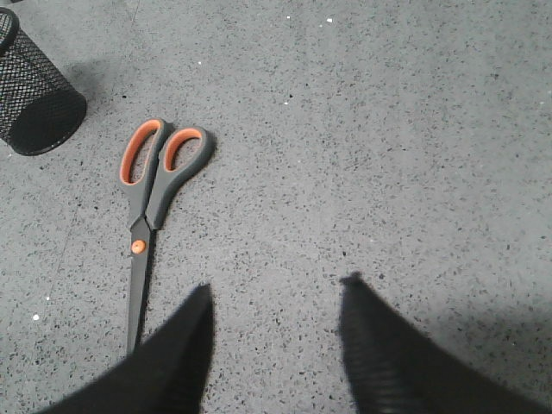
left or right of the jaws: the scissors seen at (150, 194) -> Easy: left.
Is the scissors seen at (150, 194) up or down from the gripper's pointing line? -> Move down.
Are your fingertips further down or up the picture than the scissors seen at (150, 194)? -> In the picture, the fingertips appear further down.
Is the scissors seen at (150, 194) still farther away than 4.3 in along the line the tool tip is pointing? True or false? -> true
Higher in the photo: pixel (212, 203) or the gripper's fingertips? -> In the photo, pixel (212, 203) appears higher than the gripper's fingertips.
